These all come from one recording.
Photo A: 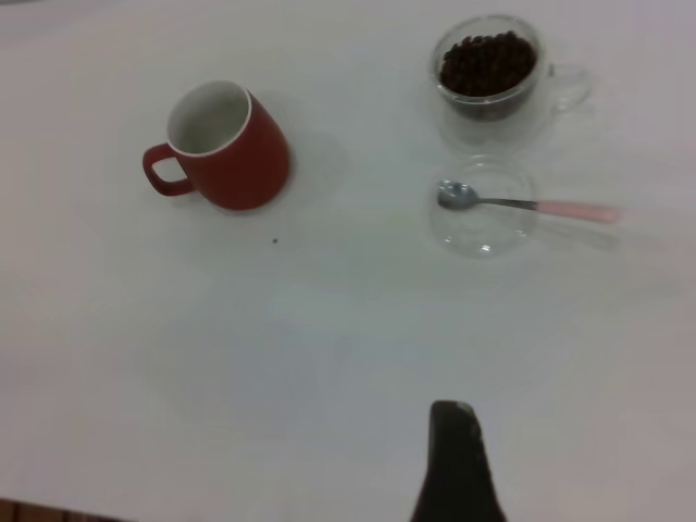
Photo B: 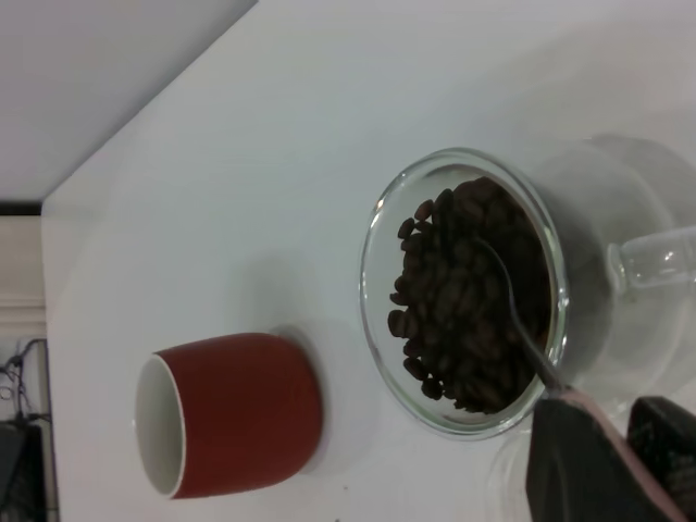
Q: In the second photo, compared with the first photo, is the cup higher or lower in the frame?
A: lower
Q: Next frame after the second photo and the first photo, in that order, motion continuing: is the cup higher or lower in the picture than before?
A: higher
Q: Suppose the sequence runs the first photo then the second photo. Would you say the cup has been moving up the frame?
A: no
